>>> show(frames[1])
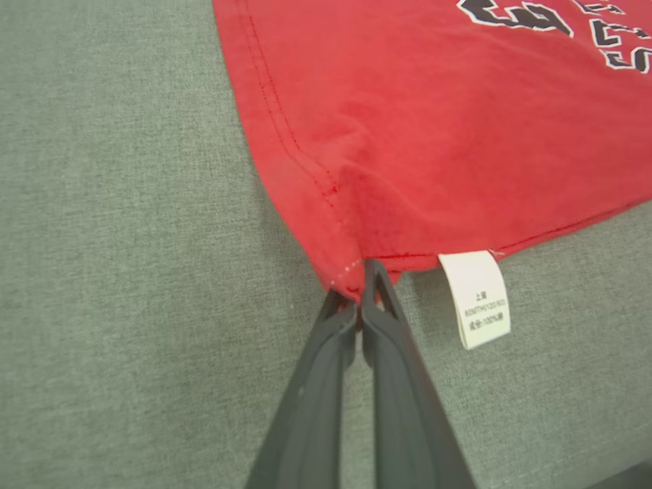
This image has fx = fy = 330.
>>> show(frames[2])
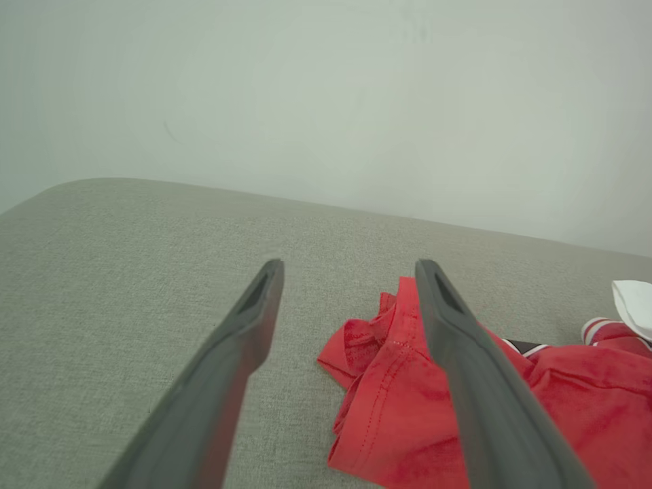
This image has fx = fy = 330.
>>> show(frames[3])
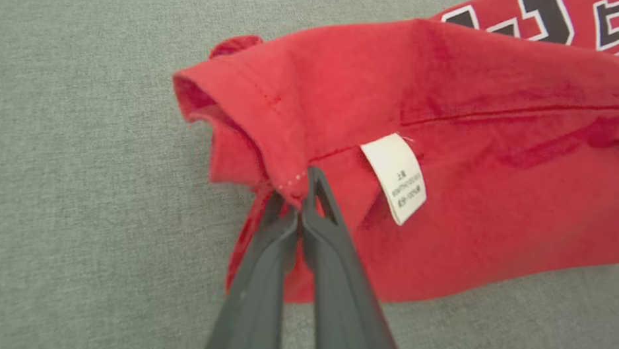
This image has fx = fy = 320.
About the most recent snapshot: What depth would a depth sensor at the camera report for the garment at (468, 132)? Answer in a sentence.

The camera is 15.2 cm from the garment at (468, 132).

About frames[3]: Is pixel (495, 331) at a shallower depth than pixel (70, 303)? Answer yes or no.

no

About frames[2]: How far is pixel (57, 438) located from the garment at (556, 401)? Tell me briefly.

Roughly 27.3 cm in a straight line.

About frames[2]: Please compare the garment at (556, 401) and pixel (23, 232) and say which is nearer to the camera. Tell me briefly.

Looks like the garment at (556, 401).

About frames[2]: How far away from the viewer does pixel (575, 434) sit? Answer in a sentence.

It's about 17.9 cm away.

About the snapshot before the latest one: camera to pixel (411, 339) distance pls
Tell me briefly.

19.0 cm, roughly.

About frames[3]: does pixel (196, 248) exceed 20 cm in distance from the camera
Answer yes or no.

no

